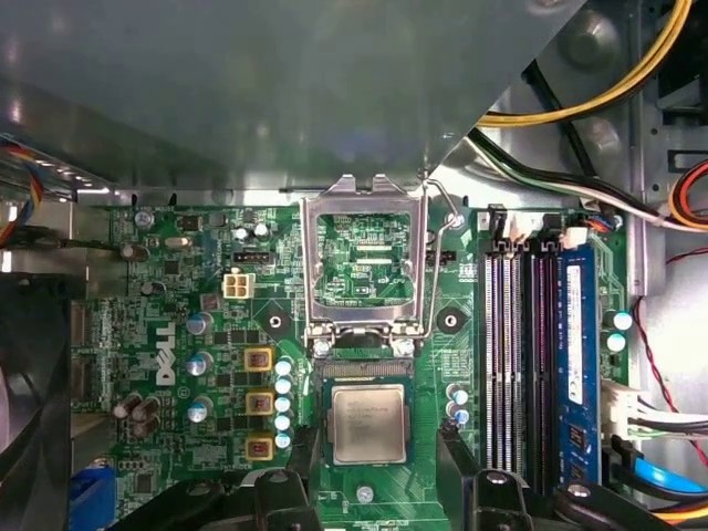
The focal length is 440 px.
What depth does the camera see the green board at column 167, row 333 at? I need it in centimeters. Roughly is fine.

Approximately 19 cm

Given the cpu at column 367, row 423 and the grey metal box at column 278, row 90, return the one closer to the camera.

The grey metal box

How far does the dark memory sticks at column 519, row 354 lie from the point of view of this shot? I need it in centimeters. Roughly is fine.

Approximately 19 cm

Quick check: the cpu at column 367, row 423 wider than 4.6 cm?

Nope

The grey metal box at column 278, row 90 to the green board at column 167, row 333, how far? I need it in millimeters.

Approximately 129 mm

